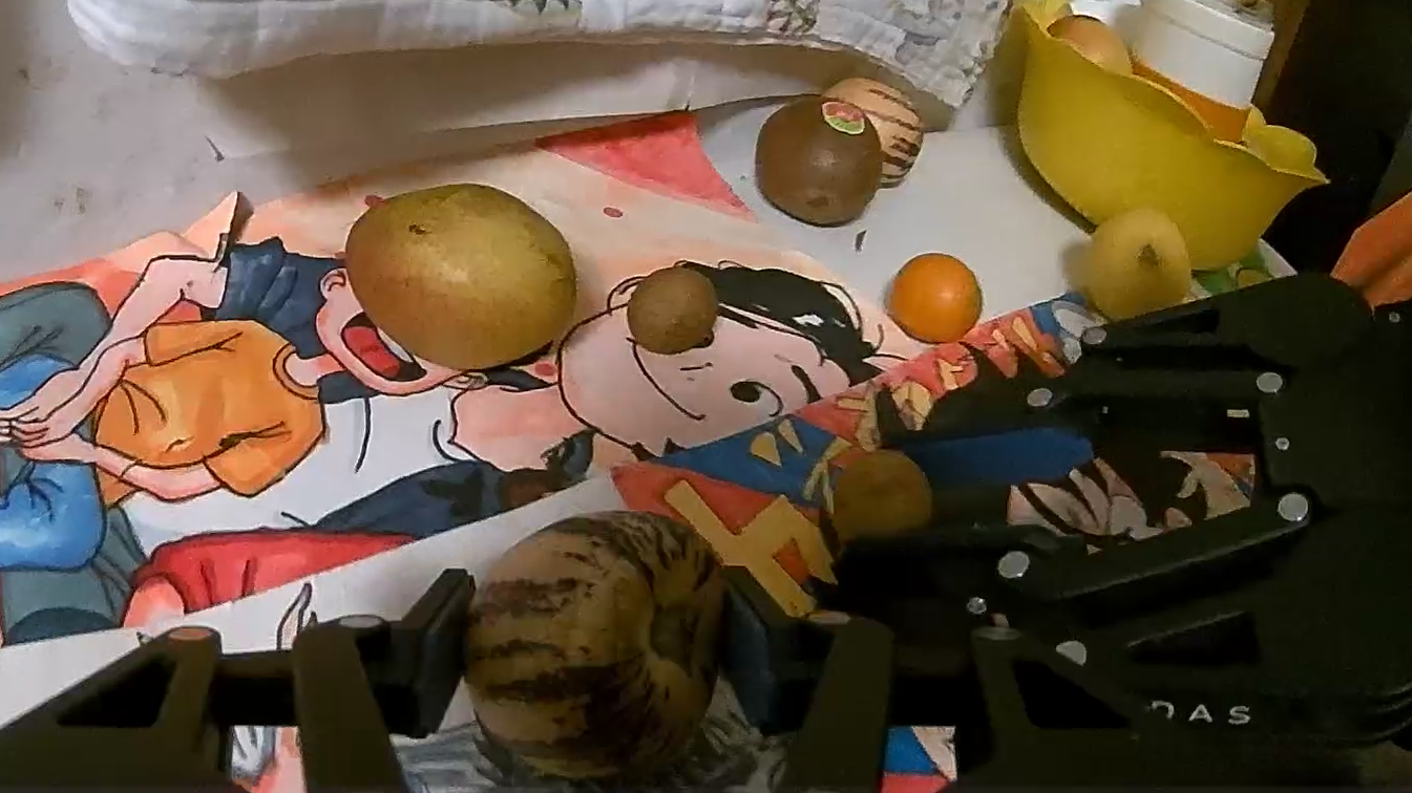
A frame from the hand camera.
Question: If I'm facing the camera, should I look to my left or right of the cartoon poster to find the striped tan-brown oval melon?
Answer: left

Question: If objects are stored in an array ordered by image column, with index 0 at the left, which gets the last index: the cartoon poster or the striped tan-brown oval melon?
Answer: the striped tan-brown oval melon

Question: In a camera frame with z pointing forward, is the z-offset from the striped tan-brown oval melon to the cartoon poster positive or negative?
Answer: positive

